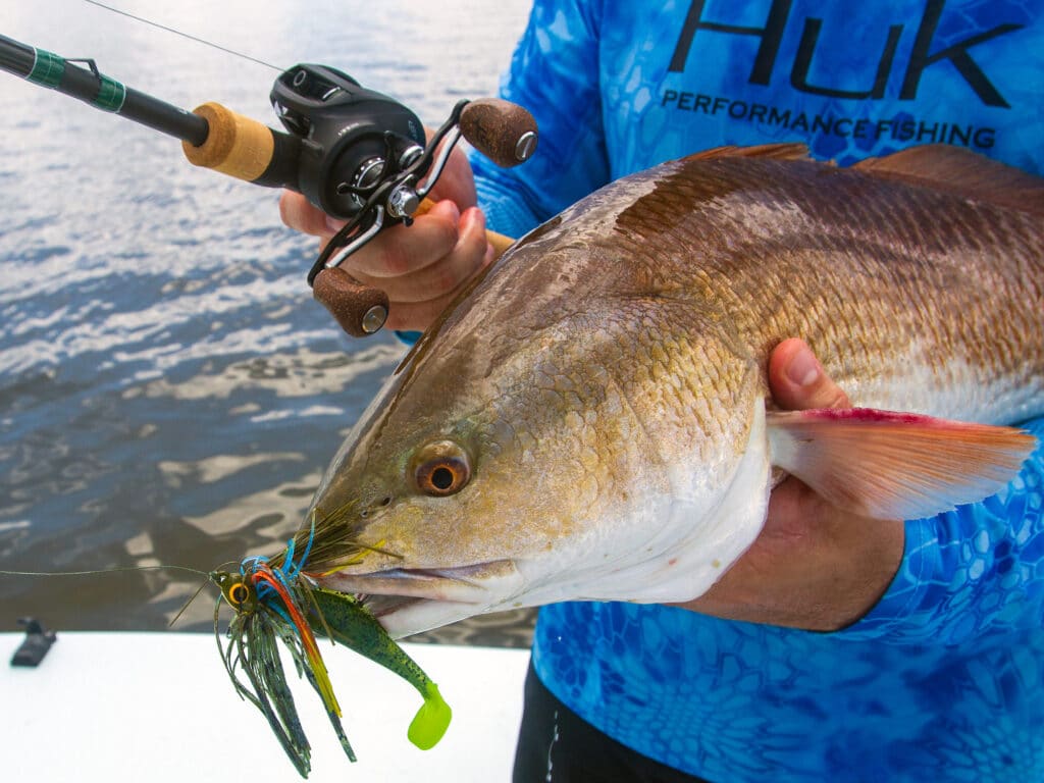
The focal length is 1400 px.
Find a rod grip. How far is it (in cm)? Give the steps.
Location: (231, 143)
Opposite edges: (193, 113), (270, 160)
Apparent size = sqrt((270 - 193)**2 + (160 - 113)**2) = 90 px
Real size ~ 3.7 cm
Depth = focal length * real size / apparent size = 1400 * 3.7 / 90 = 57.6 cm
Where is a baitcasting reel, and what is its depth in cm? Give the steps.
Location: (377, 167)
Opposite edges: (308, 281), (463, 100)
Apparent size = sqrt((463 - 308)**2 + (281 - 100)**2) = 238 px
Real size ~ 9.5 cm
Depth = focal length * real size / apparent size = 1400 * 9.5 / 238 = 55.9 cm
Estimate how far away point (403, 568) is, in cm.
44.8
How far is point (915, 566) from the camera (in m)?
0.501
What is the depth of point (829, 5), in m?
0.554
